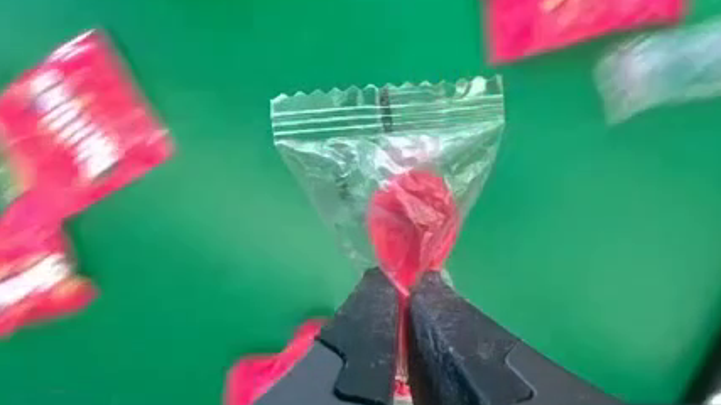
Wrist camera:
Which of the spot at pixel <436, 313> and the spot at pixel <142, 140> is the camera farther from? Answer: spot at pixel <142, 140>
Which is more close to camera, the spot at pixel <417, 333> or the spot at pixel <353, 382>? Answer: spot at pixel <353, 382>
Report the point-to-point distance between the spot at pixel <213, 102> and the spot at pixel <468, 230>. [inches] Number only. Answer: 6
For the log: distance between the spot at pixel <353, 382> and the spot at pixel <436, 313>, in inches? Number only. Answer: 1
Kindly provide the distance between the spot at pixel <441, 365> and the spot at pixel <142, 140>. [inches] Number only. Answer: 10
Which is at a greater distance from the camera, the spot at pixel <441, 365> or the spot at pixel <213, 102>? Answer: spot at pixel <213, 102>
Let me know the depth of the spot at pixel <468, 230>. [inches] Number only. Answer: 11
